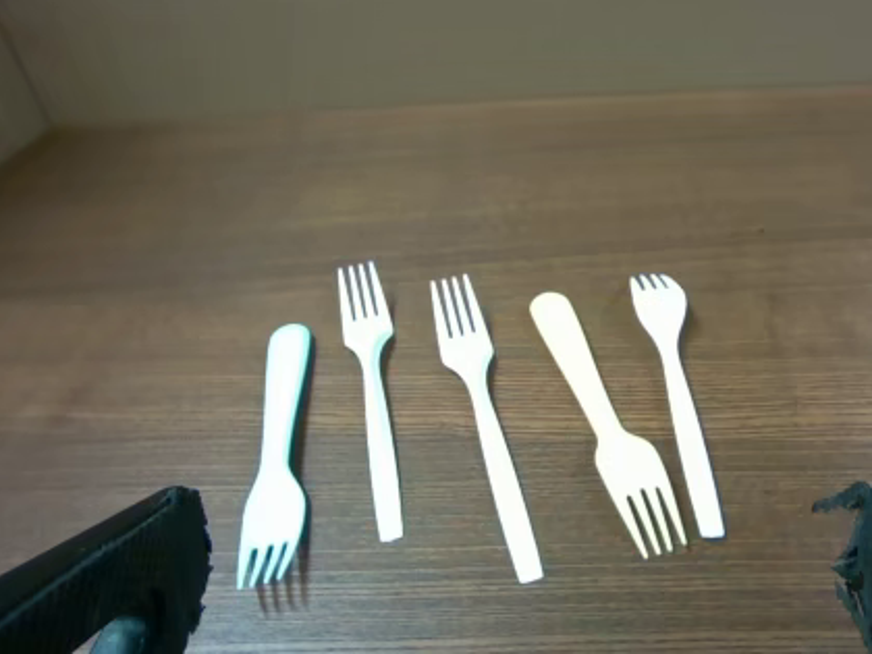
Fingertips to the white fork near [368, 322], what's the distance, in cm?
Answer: 29.4
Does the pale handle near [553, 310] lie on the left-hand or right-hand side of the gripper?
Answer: right
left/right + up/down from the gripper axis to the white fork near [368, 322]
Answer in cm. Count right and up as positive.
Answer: -9.2, -11.3
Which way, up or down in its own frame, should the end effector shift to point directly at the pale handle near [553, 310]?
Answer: down
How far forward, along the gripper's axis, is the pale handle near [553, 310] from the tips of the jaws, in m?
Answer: 0.255
